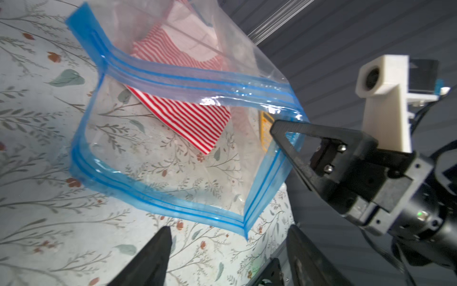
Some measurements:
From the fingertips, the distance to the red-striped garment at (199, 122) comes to 8.7 inches.
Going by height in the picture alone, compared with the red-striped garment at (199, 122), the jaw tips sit lower.
